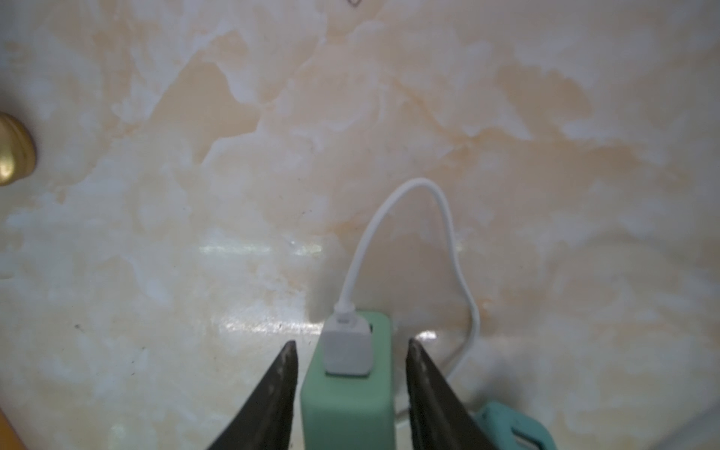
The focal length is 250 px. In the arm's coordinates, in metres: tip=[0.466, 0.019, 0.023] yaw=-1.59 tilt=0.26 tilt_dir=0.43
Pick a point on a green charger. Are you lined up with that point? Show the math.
Green charger: pixel (346, 405)
Where the gripper would land: (353, 359)
Gap right in the image: about 0.002 m
Gap up in the image: about 0.010 m (as if seen from straight overhead; perspective puts the point's pixel below the landing spot)
Image right, in the arm's axes = (cos(yaw), sin(yaw)) = (cos(-1.59), sin(-1.59)) = (-0.019, -1.000)
Image up, in the arm's axes = (-sin(yaw), cos(yaw)) = (1.000, -0.019)
Move = gap right * image right + gap up * image up = 0.002 * (-0.019, -1.000) + 0.010 * (1.000, -0.019) = (0.010, -0.002) m
New position = tip + move = (0.466, 0.019) + (0.010, -0.002) = (0.476, 0.017) m
Length of the move = sqrt(0.010^2 + (-0.002)^2) = 0.010 m
Lined up (within 0.02 m)? 0.010 < 0.02, so yes
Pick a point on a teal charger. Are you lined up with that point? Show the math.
Teal charger: pixel (514, 430)
Where the gripper would land: (353, 359)
Gap right in the image: about 0.057 m
Gap up in the image: about -0.017 m
Image right, in the arm's axes = (cos(yaw), sin(yaw)) = (cos(-1.59), sin(-1.59)) = (-0.019, -1.000)
Image up, in the arm's axes = (-sin(yaw), cos(yaw)) = (1.000, -0.019)
Move = gap right * image right + gap up * image up = 0.057 * (-0.019, -1.000) + (-0.017) * (1.000, -0.019) = (-0.018, -0.057) m
New position = tip + move = (0.466, 0.019) + (-0.018, -0.057) = (0.448, -0.038) m
Length of the move = sqrt((-0.018)^2 + (-0.057)^2) = 0.060 m
Lined up (within 0.02 m)? 0.060 >= 0.02, so no
